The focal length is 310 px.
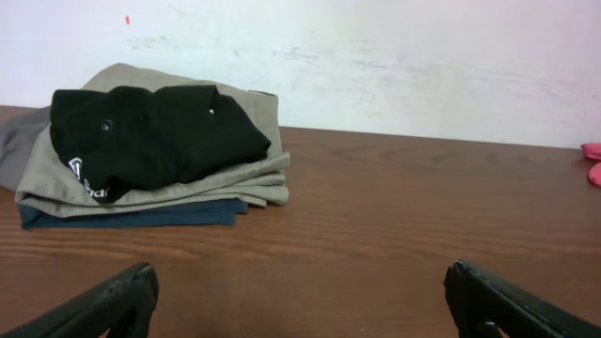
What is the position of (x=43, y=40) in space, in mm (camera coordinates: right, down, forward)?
(-424, -210, 494)

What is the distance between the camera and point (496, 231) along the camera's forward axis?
416mm

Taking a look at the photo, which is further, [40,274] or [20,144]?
[20,144]

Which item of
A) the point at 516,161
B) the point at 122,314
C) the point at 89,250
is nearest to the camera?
the point at 122,314

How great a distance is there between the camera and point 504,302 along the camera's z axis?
0.07 metres

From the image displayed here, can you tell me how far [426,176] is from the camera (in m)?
0.52

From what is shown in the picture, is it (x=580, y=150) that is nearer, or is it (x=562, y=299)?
(x=562, y=299)

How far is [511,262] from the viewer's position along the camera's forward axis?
36.7 centimetres

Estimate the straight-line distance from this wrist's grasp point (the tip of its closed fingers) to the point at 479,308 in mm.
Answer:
50

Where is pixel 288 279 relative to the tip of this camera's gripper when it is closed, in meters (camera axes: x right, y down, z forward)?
(-0.013, 0.075, 0.207)

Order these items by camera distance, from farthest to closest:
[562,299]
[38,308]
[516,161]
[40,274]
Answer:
[516,161], [562,299], [40,274], [38,308]

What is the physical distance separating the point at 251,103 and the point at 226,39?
141 millimetres

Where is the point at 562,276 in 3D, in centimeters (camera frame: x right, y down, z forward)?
(30.8, 12.7, 35.8)

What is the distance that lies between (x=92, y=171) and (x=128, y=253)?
0.09m

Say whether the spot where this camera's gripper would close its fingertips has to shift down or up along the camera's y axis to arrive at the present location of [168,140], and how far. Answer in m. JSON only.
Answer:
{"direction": "up", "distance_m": 0.066}

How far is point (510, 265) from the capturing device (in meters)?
0.36

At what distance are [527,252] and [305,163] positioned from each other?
328 mm

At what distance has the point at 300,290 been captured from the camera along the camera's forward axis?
11.53 inches

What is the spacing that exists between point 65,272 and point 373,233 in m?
0.32

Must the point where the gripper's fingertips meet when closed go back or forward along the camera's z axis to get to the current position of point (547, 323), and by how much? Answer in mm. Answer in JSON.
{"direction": "back", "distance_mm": 37}

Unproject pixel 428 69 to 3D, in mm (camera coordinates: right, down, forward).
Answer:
(245, -195, 589)

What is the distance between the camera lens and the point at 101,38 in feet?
1.64

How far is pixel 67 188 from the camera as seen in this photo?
299mm

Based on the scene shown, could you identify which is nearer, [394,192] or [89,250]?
[89,250]

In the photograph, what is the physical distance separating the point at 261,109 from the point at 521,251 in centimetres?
40.8

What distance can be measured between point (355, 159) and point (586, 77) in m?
0.54

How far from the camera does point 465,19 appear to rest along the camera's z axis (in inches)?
21.57
